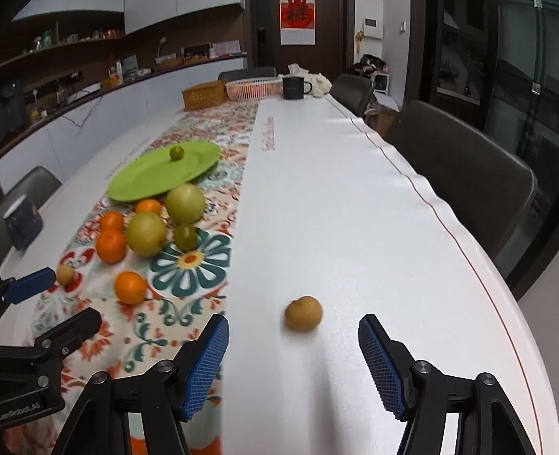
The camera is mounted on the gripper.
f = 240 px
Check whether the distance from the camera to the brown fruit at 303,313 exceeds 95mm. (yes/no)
yes
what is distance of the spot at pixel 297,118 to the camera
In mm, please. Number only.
625
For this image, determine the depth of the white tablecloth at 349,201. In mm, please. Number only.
303
